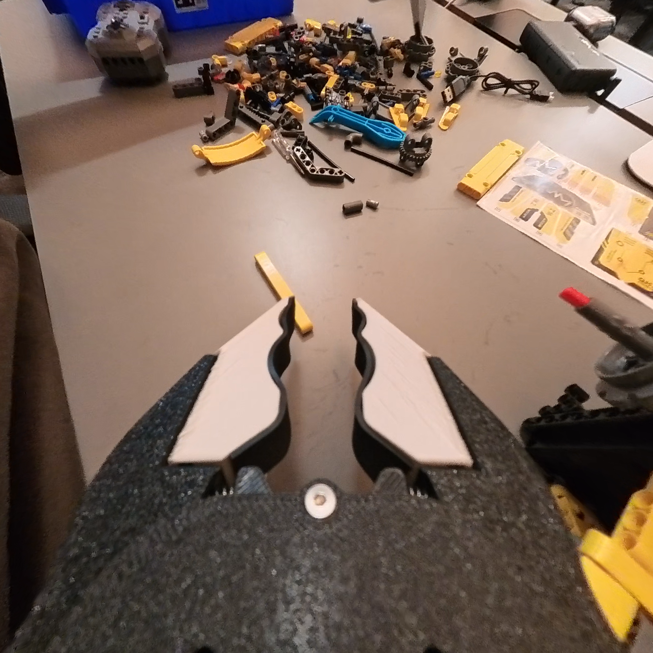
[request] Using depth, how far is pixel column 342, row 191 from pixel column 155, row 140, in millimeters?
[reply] 184
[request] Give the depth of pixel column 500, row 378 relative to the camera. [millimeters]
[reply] 175
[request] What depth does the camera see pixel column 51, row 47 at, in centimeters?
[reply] 32
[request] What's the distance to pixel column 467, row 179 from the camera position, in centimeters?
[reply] 24
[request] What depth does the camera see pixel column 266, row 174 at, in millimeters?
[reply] 245
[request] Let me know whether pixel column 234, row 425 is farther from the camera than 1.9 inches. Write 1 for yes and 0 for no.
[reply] 1
